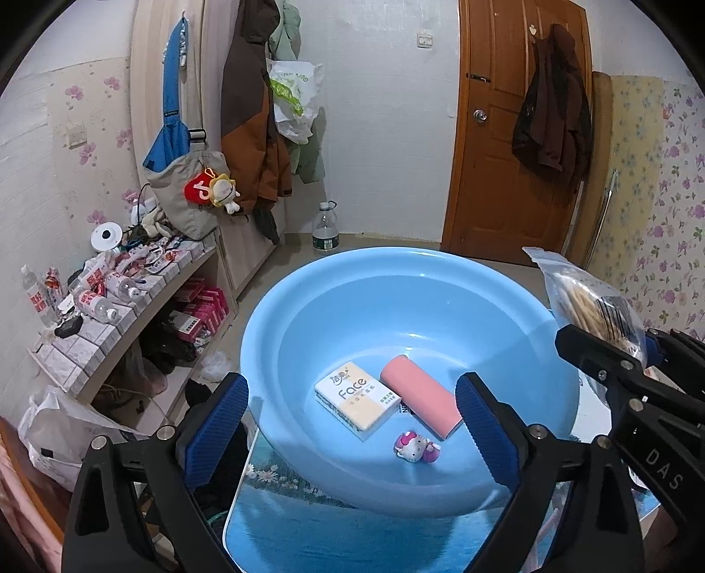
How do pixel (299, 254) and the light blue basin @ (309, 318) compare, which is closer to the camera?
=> The light blue basin @ (309, 318).
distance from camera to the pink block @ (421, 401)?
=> About 21.3 cm.
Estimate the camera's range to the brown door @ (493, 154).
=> About 121.5 cm.
